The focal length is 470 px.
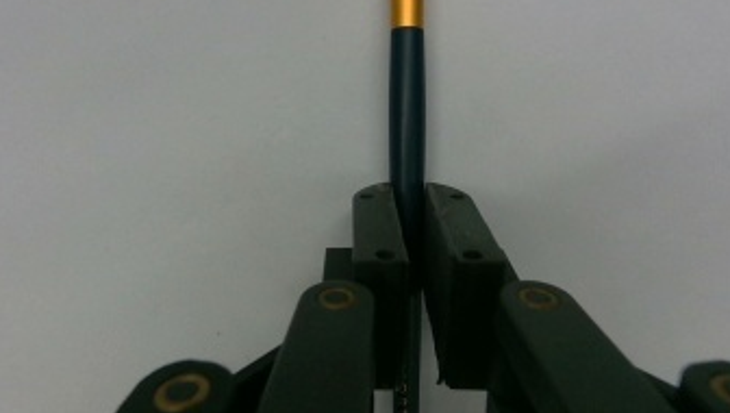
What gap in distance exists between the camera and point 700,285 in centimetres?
10.7

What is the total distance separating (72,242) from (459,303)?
88 mm

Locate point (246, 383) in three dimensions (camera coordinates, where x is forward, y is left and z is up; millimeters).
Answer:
(65, 16, -24)

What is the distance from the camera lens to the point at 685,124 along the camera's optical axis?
0.11 m

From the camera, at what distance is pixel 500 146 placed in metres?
0.11

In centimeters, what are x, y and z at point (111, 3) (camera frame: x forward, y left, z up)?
(10.6, 5.8, 4.6)

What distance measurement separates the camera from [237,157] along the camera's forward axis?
0.11 metres

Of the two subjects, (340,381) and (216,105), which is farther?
(216,105)

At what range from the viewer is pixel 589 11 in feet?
0.34

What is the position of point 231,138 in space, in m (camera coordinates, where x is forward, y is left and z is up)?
(0.107, 0.030, 0.016)

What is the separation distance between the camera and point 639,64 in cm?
10.5

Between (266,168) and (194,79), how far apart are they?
26 millimetres

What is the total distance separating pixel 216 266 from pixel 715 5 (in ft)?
0.42

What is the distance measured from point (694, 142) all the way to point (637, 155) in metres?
0.01

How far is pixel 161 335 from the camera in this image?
108 millimetres

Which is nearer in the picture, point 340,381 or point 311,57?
point 340,381

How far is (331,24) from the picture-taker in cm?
10.6

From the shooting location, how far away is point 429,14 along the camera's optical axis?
4.13 inches

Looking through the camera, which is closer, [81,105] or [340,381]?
[340,381]

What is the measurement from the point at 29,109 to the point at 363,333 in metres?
0.10

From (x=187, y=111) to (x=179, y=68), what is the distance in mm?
10
